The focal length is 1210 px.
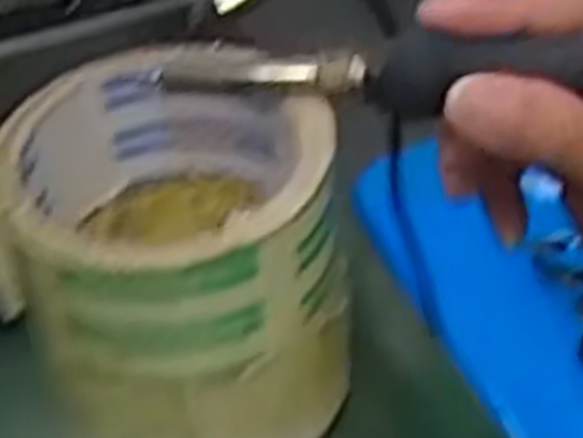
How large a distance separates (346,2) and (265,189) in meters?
0.151

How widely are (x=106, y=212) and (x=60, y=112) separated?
3.8 centimetres

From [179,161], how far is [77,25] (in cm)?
5.2

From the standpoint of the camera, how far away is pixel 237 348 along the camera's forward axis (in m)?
0.300

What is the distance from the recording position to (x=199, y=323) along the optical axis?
0.291 metres

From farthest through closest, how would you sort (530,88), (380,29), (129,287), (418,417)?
1. (380,29)
2. (418,417)
3. (530,88)
4. (129,287)

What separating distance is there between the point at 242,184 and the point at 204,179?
0.012m

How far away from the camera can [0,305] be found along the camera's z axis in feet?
1.237

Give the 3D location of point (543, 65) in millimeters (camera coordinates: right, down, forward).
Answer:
(65, -40, 313)

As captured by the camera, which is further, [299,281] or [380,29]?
[380,29]

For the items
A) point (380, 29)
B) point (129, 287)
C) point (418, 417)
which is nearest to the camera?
point (129, 287)

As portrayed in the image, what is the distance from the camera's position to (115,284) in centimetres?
27.8

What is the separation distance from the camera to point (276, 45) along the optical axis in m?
0.486

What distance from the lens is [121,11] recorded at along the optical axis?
0.334 meters

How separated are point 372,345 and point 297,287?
6.7cm

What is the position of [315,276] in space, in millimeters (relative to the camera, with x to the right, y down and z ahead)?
(6, 15, 309)

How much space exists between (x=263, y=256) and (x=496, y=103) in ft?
0.234

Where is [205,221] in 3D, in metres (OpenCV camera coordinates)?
(-0.026, 0.001, 0.371)

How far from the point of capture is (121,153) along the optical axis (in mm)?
352

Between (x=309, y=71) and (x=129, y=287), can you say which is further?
(x=309, y=71)

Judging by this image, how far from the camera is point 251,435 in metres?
0.328

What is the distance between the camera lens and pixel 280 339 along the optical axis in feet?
1.009

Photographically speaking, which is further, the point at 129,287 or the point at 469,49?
the point at 469,49
